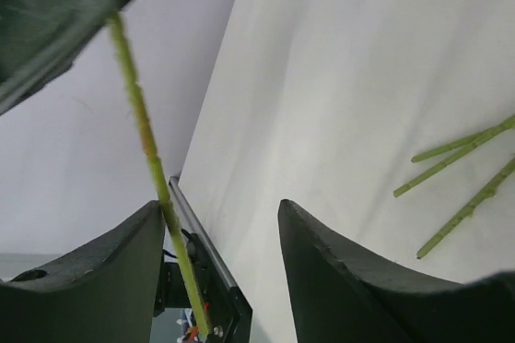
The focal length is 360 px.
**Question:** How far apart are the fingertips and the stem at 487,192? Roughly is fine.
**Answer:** Roughly 174 millimetres.

